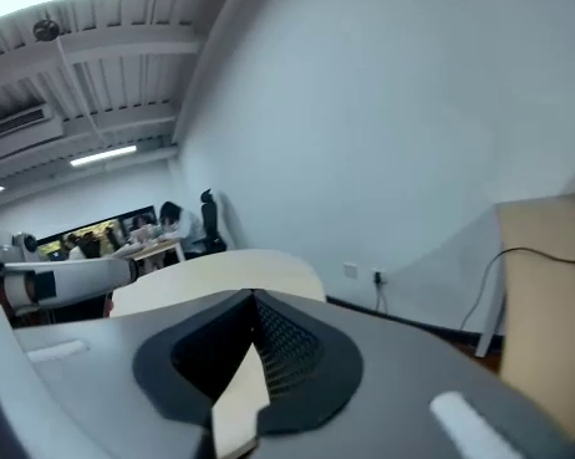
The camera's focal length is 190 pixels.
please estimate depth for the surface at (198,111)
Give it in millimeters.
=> 1973 millimeters
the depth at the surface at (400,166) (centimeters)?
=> 78.0 centimeters
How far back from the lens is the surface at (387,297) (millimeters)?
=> 1103 millimeters
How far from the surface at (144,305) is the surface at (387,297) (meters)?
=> 1.250 meters
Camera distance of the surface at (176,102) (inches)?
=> 86.1 inches
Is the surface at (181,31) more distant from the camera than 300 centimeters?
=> no
